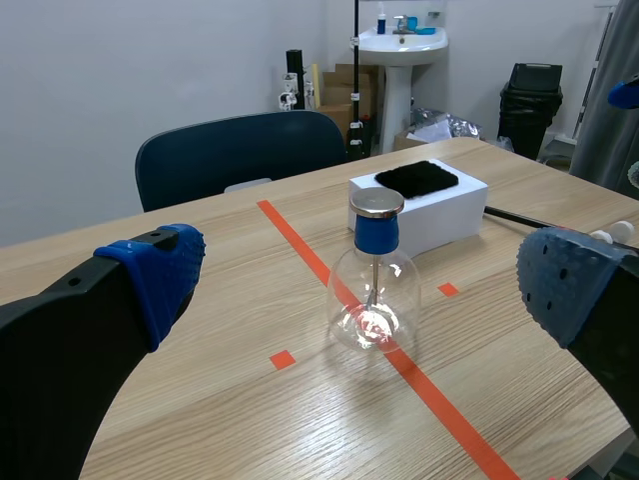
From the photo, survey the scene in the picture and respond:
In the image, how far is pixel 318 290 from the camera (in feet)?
1.57

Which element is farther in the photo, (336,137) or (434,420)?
(336,137)

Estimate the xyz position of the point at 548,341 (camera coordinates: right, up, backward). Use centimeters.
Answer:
(23.6, -9.8, -40.6)

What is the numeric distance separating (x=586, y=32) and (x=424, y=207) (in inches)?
95.87

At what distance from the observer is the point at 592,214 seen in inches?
24.31

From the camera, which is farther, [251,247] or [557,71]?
[557,71]

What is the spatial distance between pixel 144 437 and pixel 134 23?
133.9 centimetres

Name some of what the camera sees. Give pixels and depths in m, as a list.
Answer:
- flask (374, 290): 0.356 m

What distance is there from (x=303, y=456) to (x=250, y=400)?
0.07m

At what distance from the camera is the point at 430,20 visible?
2.38 m

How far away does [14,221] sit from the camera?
1099mm

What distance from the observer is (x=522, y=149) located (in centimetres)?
242.3

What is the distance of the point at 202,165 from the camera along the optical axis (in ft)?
2.56

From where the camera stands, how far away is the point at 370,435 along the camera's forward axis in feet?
1.07

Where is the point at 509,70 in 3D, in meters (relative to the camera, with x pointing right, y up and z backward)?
(1.146, 1.083, -2.384)

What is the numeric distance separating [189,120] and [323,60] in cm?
141.3

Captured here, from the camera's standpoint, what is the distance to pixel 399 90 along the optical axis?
8.075 ft

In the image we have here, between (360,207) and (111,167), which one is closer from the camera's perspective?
(360,207)
